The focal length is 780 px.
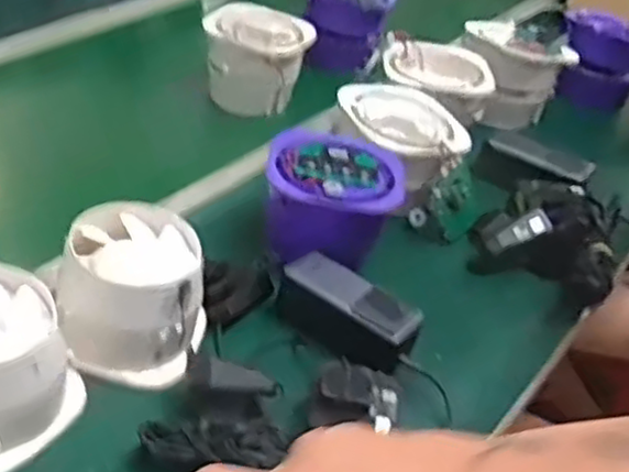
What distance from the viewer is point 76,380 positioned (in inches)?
25.08

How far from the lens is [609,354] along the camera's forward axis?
1.290 metres

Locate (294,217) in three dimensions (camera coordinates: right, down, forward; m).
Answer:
(-0.023, -0.017, 0.777)

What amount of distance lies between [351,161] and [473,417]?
30.5cm

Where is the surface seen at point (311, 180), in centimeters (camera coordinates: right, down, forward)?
(-0.6, -5.2, 77.3)

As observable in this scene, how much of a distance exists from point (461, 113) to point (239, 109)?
11.74 inches

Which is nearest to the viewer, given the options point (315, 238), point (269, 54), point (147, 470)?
point (147, 470)

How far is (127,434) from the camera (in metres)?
0.592

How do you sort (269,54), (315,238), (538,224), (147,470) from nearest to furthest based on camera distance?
(147,470), (315,238), (538,224), (269,54)

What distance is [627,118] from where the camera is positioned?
4.665ft

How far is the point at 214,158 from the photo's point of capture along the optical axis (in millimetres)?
1127

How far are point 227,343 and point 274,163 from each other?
7.51 inches

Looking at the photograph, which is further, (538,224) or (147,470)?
(538,224)

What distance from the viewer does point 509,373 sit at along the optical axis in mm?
879

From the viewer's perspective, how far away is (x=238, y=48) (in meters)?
1.029

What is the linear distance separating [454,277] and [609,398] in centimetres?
58.4

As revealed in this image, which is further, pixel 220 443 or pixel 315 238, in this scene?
pixel 315 238

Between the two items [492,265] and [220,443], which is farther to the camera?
[492,265]

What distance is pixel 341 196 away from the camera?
0.770 meters

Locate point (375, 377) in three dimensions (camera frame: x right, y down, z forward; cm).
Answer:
(4.7, 11.7, 64.5)

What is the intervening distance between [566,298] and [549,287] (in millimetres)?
21

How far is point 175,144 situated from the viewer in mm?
1144
